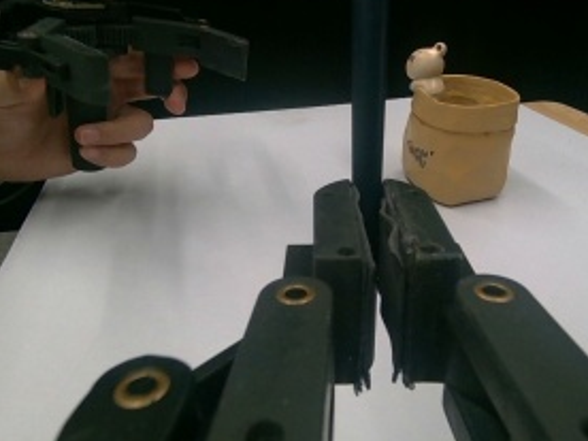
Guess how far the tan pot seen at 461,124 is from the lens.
0.31 meters
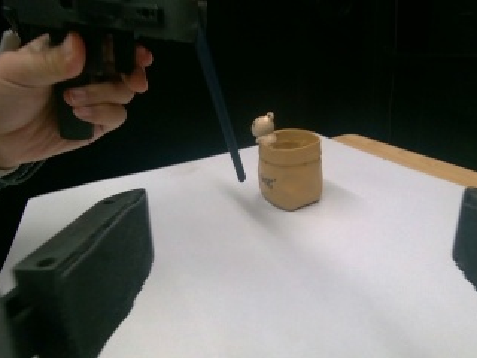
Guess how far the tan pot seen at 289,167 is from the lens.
0.36 meters
